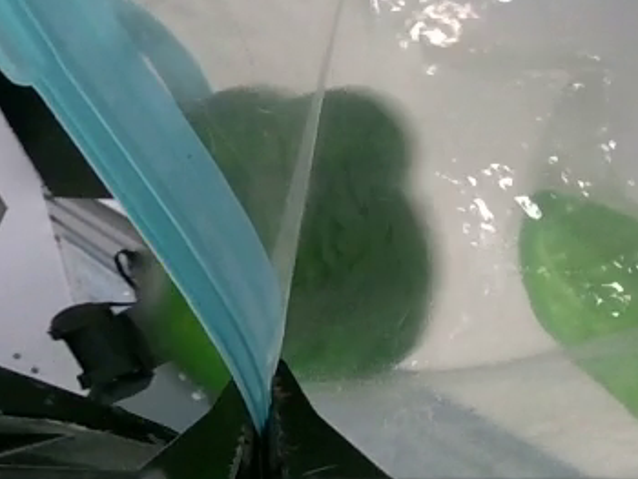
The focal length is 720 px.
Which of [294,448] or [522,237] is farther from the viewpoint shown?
[522,237]

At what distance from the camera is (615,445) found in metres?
0.356

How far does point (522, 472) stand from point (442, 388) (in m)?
0.056

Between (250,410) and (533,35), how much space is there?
27.8 centimetres

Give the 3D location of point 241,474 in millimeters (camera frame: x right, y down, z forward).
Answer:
(-9, 27, 84)

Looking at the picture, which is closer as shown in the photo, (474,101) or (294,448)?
(294,448)

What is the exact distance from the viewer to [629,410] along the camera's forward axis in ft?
1.165

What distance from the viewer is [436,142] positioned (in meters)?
0.364

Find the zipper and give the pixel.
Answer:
(141,110)

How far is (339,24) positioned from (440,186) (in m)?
0.093

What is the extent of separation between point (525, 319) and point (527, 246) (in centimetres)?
3.8

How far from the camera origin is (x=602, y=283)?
1.142ft

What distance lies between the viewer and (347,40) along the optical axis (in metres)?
0.353

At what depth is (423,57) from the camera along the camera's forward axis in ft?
1.167

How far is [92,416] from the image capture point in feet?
0.561

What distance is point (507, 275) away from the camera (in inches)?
14.55

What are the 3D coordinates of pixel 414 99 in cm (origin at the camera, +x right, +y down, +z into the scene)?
(4.7, -7.0, 36.0)
